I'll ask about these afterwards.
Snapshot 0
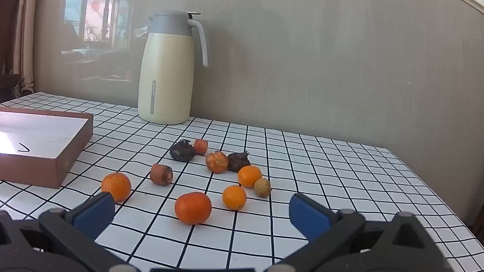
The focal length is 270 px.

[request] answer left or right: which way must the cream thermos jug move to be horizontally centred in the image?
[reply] Right.
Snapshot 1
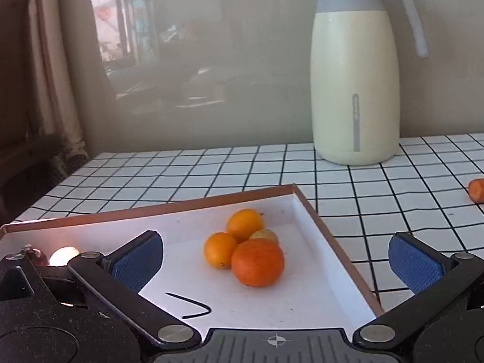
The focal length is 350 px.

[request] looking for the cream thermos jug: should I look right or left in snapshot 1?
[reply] Right.
